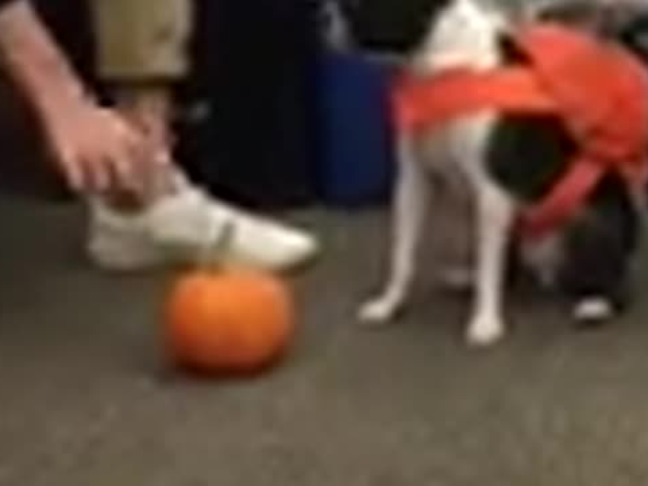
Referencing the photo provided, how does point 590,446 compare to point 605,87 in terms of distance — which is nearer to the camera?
point 590,446

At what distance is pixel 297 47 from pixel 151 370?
62cm

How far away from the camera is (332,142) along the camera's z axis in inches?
92.1

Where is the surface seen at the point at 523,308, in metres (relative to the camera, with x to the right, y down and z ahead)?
(0.20, 0.07, 1.96)

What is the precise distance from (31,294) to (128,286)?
0.10m

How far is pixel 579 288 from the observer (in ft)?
6.35

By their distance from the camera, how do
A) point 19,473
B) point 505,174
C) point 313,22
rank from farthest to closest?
point 313,22 > point 505,174 > point 19,473

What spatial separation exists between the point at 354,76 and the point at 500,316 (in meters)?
0.49

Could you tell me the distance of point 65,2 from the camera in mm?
2344

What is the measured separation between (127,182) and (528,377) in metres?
0.42

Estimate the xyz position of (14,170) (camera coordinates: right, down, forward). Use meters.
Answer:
(-0.39, -0.09, 2.48)

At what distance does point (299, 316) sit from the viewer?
6.38 ft

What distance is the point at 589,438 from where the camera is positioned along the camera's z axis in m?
1.63

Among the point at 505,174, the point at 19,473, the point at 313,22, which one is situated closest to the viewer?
the point at 19,473

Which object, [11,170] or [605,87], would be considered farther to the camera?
[11,170]

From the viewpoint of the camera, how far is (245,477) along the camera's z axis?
1.56 metres

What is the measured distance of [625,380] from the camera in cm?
177

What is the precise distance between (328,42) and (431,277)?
1.24ft

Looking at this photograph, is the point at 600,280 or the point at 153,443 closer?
the point at 153,443

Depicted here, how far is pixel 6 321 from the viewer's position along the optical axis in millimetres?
1953

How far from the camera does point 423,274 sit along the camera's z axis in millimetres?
2061

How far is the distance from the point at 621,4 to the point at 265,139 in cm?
46

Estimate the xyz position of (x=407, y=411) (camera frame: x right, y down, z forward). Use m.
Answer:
(0.07, 0.15, 1.70)
